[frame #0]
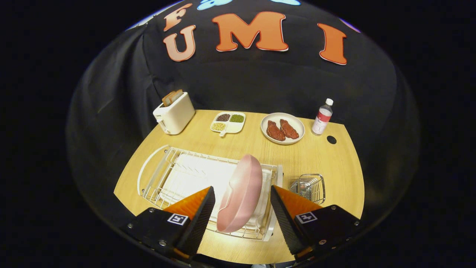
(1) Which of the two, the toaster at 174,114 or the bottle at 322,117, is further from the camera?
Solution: toaster
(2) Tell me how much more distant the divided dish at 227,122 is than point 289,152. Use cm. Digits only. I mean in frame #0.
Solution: 13.1
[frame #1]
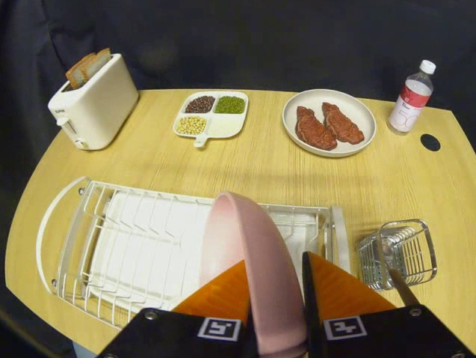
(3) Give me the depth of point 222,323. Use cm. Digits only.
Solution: 7.3
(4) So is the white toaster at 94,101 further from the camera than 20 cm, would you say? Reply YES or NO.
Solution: YES.
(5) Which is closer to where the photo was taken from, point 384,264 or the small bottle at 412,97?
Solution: point 384,264
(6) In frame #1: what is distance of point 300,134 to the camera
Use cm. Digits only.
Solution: 42.4
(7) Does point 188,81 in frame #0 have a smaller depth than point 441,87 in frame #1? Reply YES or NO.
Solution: NO.
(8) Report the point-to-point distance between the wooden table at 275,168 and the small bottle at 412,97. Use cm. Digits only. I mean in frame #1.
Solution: 29.4
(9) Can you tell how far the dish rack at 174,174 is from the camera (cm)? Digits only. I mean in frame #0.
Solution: 37.9
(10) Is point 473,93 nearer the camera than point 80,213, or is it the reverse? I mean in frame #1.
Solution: point 80,213
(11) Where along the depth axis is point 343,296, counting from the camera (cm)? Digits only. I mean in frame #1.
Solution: 8.9
